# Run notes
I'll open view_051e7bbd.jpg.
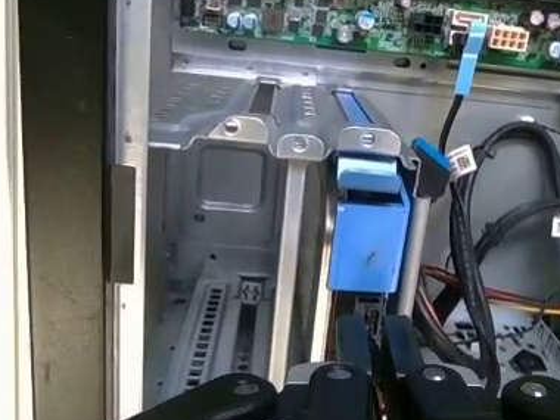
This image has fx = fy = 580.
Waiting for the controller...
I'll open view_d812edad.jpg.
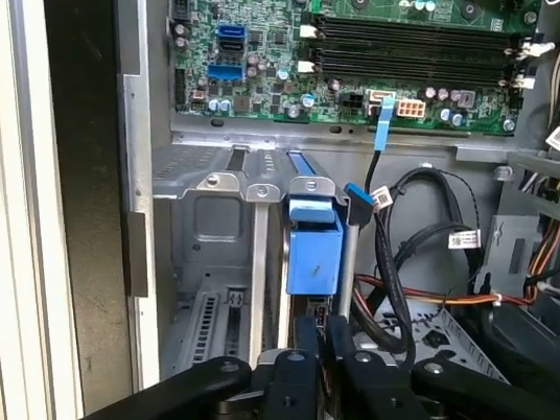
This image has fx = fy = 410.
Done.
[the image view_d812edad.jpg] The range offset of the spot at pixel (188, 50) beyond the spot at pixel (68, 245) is 13.5 cm.
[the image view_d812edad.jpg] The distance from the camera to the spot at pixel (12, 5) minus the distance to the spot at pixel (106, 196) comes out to 14.1 cm.
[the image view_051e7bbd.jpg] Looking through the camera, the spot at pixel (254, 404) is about 10.7 cm away.
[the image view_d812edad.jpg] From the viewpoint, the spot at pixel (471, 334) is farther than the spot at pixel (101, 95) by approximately 17.5 cm.
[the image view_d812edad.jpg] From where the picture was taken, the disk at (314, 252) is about 16.3 cm away.
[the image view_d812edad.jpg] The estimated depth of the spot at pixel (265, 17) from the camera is 27.3 cm.
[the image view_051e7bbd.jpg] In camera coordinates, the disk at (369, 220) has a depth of 16.4 cm.
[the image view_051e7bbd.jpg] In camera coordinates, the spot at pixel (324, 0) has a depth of 28.0 cm.
